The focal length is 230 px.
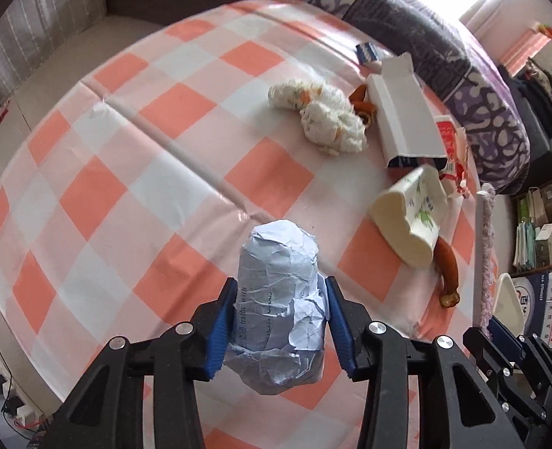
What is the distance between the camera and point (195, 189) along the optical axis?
17.0cm

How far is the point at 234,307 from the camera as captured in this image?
0.334ft

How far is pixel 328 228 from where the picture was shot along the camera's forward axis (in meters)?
0.186

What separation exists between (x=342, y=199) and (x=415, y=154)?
0.083m

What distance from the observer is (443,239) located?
201mm

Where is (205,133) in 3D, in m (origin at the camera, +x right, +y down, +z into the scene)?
(-0.060, -0.078, 0.183)

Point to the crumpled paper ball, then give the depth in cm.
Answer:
(277,309), 8.6 cm

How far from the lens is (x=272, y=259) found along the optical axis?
0.288 feet

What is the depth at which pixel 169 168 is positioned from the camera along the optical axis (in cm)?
16.9

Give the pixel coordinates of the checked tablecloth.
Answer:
(134, 188)

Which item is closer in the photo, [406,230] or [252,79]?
[406,230]

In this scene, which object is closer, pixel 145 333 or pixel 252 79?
pixel 145 333

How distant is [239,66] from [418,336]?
0.338m

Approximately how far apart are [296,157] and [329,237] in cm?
7.4

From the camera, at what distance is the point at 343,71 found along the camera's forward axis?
0.784 ft

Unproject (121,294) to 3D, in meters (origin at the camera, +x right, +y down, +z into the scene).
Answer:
(-0.113, 0.051, 0.138)

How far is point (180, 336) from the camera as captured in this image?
6.9cm

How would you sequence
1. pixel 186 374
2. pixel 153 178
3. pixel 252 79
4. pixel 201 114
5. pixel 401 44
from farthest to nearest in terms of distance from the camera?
pixel 401 44
pixel 252 79
pixel 201 114
pixel 153 178
pixel 186 374

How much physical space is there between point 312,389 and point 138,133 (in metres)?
0.259
